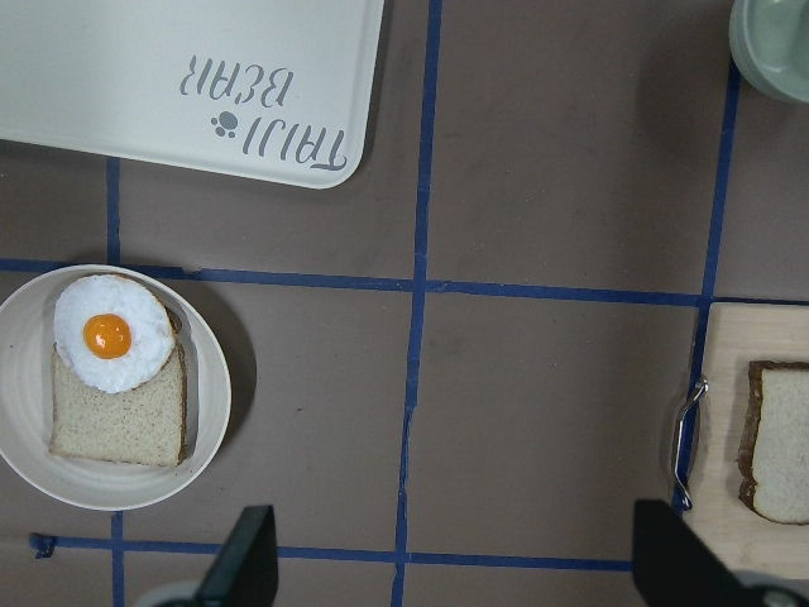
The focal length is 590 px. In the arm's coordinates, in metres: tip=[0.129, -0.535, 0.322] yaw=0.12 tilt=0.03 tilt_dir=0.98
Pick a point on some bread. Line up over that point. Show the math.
Bread: pixel (774, 449)
Going straight down, the gripper lands at: (414, 339)
Gap right in the image ≈ 0.290 m
Gap up in the image ≈ -0.094 m
Image right, in the arm's axes = (cos(yaw), sin(yaw)) = (cos(0.12), sin(0.12)) = (0.993, 0.120)
Image up, in the arm's axes = (-sin(yaw), cos(yaw)) = (-0.120, 0.993)
Move = gap right * image right + gap up * image up = 0.290 * (0.993, 0.120) + (-0.094) * (-0.120, 0.993) = (0.299, -0.059) m
Goal = tip + move = (0.129, -0.535) + (0.299, -0.059) = (0.428, -0.594) m
Length of the move = sqrt(0.299^2 + (-0.059)^2) = 0.305 m
Lined up already (within 0.02 m)? 0.305 >= 0.02, so no
